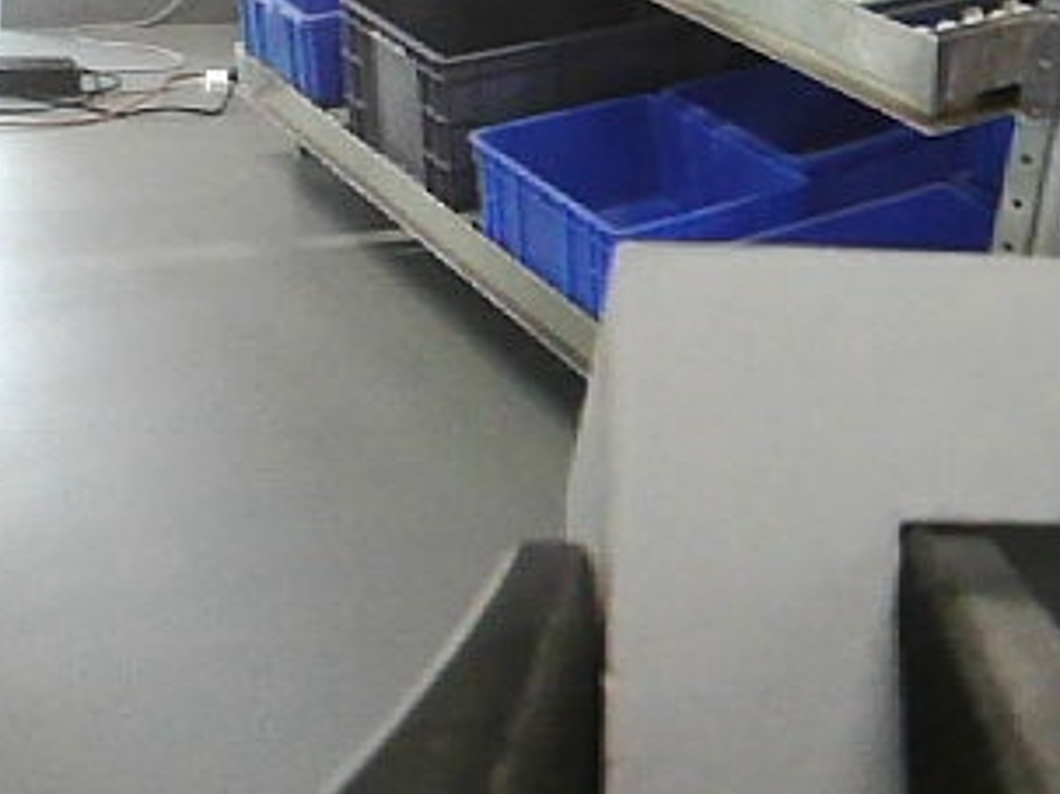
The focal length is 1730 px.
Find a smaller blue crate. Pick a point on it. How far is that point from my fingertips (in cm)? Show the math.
Where the fingertips would meet: at (756, 649), depth ≈ 12.0 cm
Smaller blue crate: at (641, 169), depth ≈ 258.8 cm
Forward = object depth − fingertip depth = 258.8 − 12.0 = 246.8 cm
Right of the fingertips ≈ -16.6 cm
Down from the fingertips ≈ -10.3 cm
Distance = √(forward² + right² + down²) = √(246.8² + (-16.6)² + (-10.3)²) = 247.6 cm
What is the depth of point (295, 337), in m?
2.604
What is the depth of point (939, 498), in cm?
12.4
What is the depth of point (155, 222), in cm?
295.2
